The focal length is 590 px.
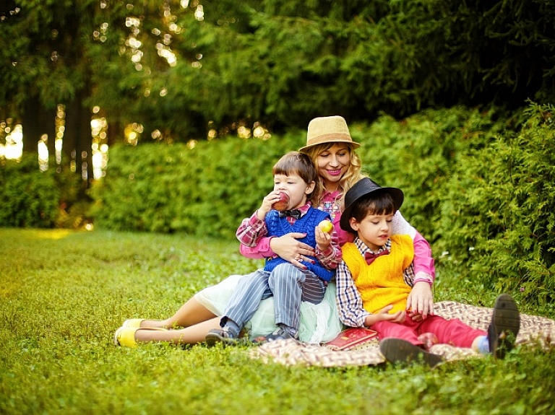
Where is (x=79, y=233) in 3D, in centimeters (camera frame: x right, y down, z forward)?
(-456, 60, 1350)

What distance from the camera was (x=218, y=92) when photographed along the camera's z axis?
12703mm

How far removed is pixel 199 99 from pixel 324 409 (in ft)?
36.7

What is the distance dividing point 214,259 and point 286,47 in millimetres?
4412

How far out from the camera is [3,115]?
1705 cm

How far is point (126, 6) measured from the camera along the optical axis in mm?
14945

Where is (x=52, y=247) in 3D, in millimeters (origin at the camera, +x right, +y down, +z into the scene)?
(-3927, 706, 10219)

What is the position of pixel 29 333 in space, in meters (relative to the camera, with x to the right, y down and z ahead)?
(-2.01, 1.03, 4.75)

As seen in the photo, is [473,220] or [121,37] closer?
[473,220]

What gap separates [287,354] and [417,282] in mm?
1119

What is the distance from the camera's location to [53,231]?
14.3 meters

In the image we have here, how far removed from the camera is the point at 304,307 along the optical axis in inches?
164

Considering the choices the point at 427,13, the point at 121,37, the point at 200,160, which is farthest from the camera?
the point at 121,37

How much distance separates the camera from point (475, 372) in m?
3.25

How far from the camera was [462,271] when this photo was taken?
6812mm

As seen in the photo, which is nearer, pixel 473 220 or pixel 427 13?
pixel 473 220

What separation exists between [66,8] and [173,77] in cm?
395

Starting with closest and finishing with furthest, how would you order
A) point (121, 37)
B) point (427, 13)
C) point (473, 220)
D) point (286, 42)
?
point (473, 220), point (427, 13), point (286, 42), point (121, 37)

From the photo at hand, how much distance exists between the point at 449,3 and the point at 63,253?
6.93 m

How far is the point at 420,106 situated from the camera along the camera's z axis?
9.95m

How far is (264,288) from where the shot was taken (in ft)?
13.6

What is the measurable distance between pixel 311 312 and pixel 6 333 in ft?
8.18
